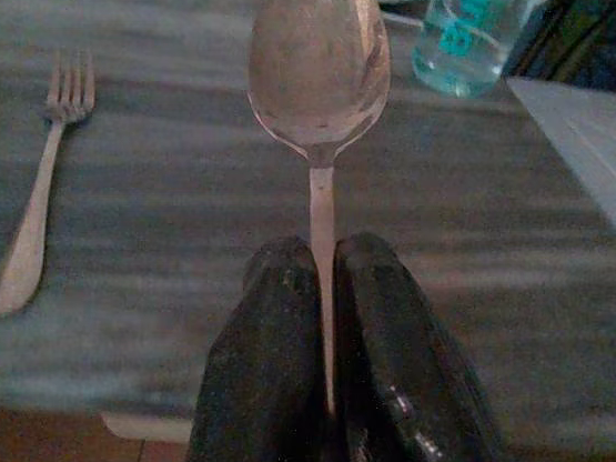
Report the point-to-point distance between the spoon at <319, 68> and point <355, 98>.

Approx. 0.5 in

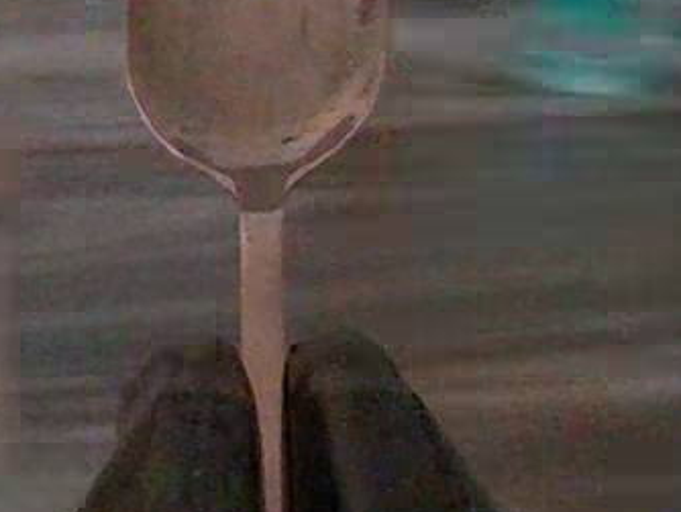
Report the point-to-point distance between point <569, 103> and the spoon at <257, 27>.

Approx. 10.6 in

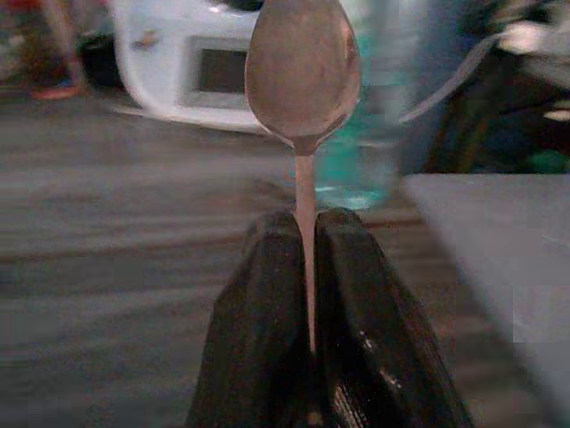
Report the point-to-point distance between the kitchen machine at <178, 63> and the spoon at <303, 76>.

Approx. 12.2 in

